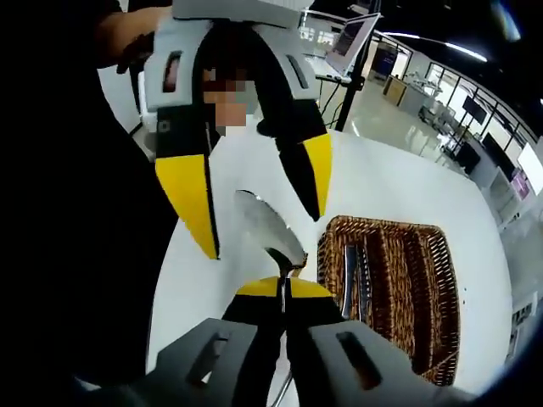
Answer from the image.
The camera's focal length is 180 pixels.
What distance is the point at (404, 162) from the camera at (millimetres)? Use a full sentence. The point at (404, 162) is at a depth of 439 mm.
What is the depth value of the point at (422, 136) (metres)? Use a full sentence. The camera is separated from the point at (422, 136) by 2.924 m.
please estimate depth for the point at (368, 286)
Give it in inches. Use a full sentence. The range from the camera to the point at (368, 286) is 8.5 in.
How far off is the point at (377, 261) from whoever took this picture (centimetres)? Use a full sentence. The camera is separated from the point at (377, 261) by 21.8 cm.
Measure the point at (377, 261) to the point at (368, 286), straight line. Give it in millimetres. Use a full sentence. The 3D distance between the point at (377, 261) and the point at (368, 286) comes to 39 mm.
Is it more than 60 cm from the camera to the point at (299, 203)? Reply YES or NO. NO.
